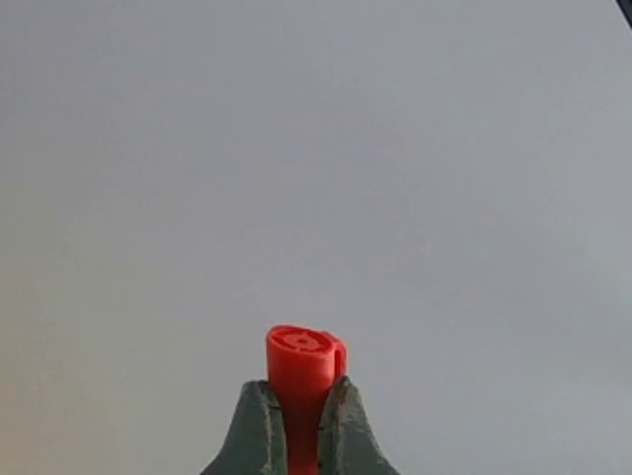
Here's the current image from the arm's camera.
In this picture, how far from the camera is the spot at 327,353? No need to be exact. Estimated at 14 cm.
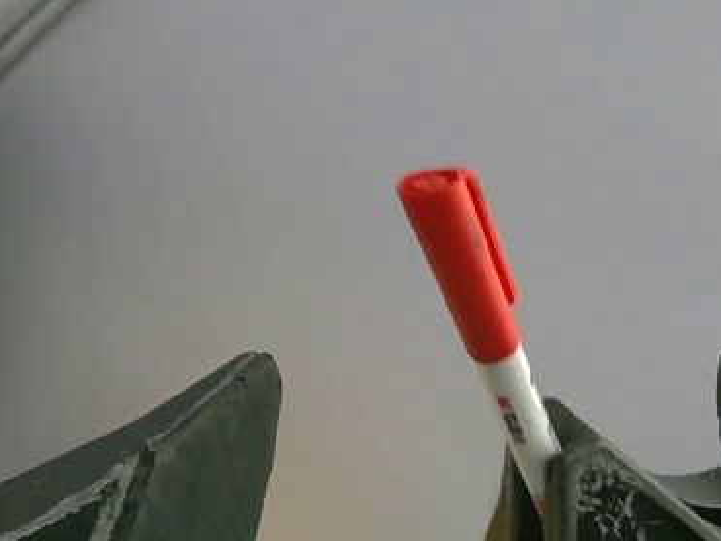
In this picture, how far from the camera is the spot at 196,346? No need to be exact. Estimated at 89 cm.
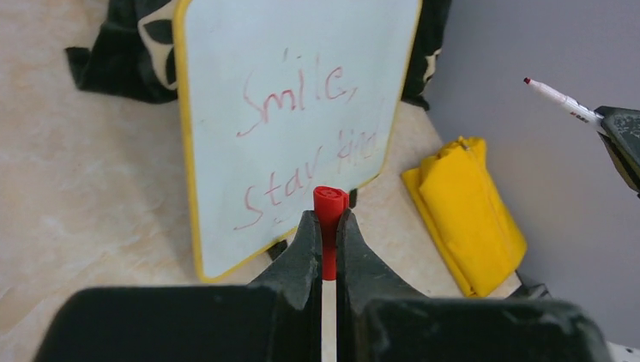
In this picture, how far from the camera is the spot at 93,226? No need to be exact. Estimated at 37 cm.
